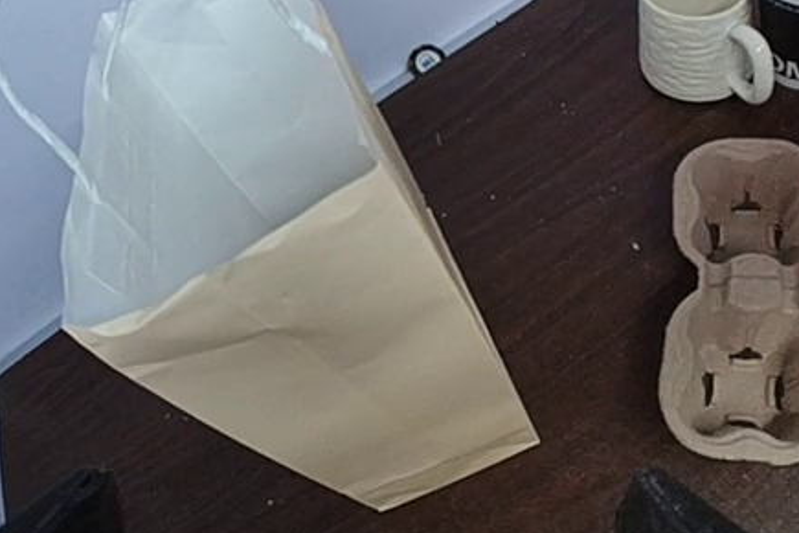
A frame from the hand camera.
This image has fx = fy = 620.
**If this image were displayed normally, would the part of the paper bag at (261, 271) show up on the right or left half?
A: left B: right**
A

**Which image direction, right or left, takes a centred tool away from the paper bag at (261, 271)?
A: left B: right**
B

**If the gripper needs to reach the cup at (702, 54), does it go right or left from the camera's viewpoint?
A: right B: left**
A

